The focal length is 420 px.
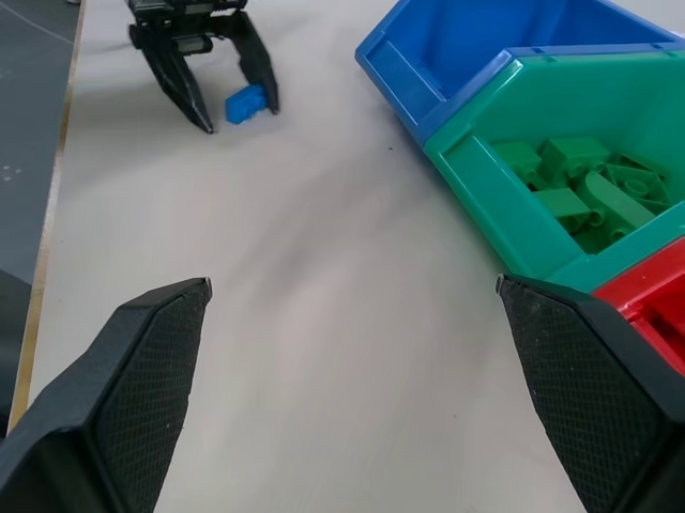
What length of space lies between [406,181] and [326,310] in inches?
4.32

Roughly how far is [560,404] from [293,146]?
0.232 metres

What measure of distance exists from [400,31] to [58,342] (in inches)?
11.07

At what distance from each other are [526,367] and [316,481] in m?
0.094

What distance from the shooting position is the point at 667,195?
0.262 metres

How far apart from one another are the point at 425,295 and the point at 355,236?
0.050m

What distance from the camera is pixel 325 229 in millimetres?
232

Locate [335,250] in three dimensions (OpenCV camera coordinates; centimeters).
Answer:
(-0.1, -0.2, 22.2)

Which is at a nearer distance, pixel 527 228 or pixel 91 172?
pixel 527 228

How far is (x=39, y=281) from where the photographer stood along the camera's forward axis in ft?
0.600

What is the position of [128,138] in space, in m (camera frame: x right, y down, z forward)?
(-0.129, -0.072, 0.260)

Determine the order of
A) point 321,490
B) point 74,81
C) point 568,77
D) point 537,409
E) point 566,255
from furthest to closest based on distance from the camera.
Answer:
point 74,81 → point 568,77 → point 566,255 → point 321,490 → point 537,409

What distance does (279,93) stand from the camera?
12.47 inches

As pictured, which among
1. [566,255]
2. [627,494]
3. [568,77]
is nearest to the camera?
[627,494]

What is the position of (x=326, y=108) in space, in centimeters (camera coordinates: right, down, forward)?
(-0.7, -10.8, 31.1)

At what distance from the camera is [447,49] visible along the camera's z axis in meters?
0.319

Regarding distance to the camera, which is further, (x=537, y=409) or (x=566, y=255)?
(x=566, y=255)

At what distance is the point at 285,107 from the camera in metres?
0.306

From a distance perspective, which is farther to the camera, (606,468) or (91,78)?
(91,78)

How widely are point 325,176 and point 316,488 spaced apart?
6.77 inches

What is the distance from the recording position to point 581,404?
0.232ft

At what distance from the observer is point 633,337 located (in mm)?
68

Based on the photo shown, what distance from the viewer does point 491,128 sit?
234mm
